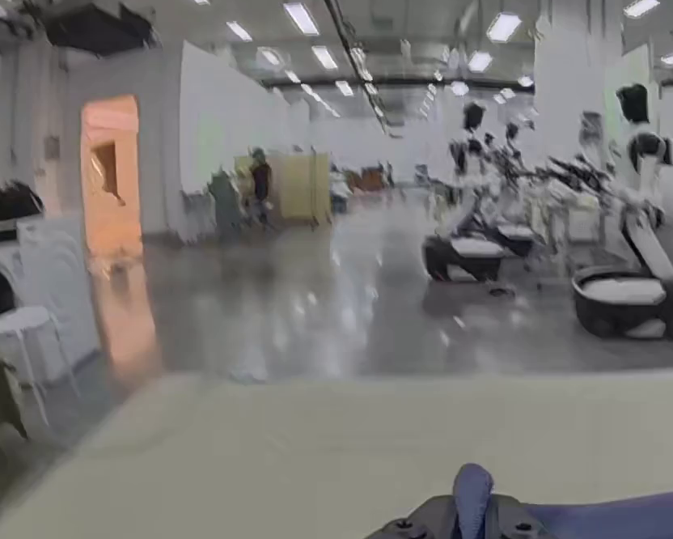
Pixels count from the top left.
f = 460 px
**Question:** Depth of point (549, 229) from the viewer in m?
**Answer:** 4.46

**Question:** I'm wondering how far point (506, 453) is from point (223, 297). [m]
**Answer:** 3.61

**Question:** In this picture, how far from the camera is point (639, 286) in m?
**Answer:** 2.30

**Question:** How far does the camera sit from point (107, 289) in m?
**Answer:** 4.70

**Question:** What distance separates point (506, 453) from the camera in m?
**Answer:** 0.73

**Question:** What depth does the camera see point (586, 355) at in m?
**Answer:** 2.23

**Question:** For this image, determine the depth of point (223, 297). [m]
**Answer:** 4.09

